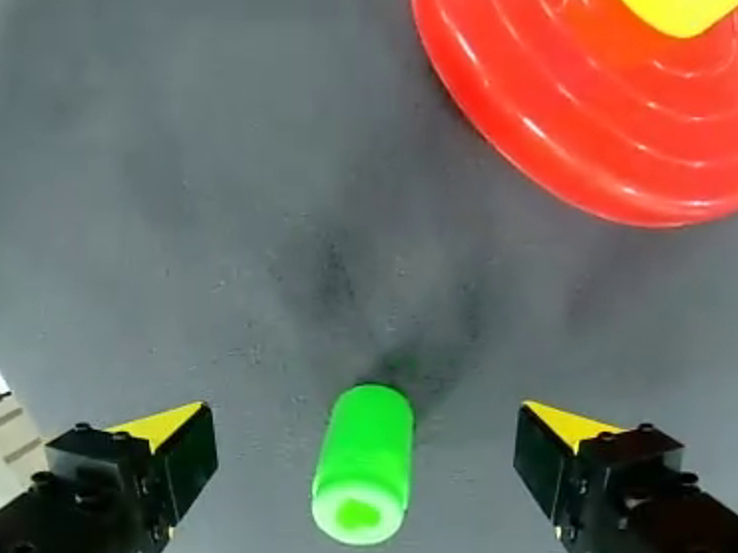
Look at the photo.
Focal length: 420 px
Query: Any idea how far the spot at pixel (x=94, y=34) is from the green cylinder near (x=361, y=462), in centimeters? Return JSON.
Result: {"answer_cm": 19.6}
Query: Which is more close to camera, the green cylinder near (x=361, y=462) or the spot at pixel (x=94, y=34)? Return JSON.
Result: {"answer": "green cylinder near (x=361, y=462)"}
Query: Would you say the spot at pixel (x=514, y=124) or the spot at pixel (x=239, y=299) is farther from the camera? Return JSON.
Result: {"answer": "spot at pixel (x=239, y=299)"}
Query: Not the pixel distance, the real one: how far is the spot at pixel (x=679, y=30) from the spot at pixel (x=514, y=124), in centimeters? Return JSON.
Result: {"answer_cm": 7.0}
